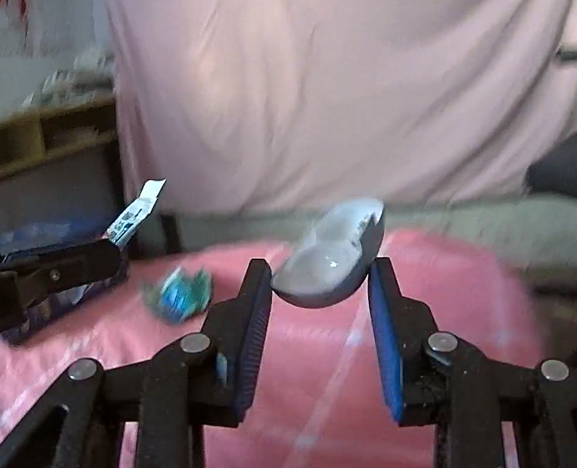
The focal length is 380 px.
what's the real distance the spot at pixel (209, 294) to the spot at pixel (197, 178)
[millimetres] My estimate is 1111 mm.
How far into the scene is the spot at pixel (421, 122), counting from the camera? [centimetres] Close to 103.2 cm.
